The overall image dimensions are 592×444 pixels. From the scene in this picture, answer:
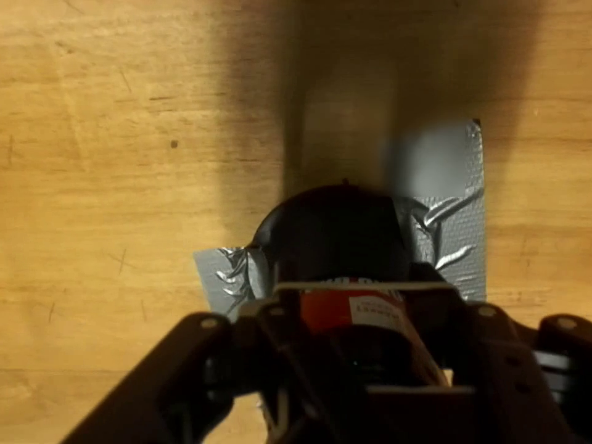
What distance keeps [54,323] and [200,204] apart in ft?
0.46

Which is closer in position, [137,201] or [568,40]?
[568,40]

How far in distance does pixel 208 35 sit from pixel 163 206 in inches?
3.75

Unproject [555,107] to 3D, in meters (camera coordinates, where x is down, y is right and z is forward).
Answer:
(-0.055, 0.125, 0.226)

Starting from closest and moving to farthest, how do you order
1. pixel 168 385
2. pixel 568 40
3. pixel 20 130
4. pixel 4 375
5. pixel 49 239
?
pixel 168 385, pixel 568 40, pixel 20 130, pixel 49 239, pixel 4 375

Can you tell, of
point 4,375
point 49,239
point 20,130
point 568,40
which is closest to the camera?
point 568,40

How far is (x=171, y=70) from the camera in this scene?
0.22 meters

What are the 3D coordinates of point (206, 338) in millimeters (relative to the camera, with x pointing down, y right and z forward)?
(28, -21, 106)

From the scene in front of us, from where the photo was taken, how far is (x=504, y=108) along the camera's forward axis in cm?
22.6

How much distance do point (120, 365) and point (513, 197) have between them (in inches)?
10.68

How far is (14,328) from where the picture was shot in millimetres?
297

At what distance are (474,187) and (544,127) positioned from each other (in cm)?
4.2

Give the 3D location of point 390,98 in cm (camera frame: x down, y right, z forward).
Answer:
(-6.1, 4.6, 22.5)

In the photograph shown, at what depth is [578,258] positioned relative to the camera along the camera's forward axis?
0.866 feet

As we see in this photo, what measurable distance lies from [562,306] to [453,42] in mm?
172

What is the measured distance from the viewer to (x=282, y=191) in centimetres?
24.8

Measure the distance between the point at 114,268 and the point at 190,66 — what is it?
0.434 feet

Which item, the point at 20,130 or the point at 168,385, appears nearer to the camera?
the point at 168,385

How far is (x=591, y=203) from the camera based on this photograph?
24.8cm

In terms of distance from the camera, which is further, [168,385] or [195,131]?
[195,131]

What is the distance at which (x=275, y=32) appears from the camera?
212 millimetres

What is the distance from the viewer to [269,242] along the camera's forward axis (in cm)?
25.2

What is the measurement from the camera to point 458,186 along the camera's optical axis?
0.804ft
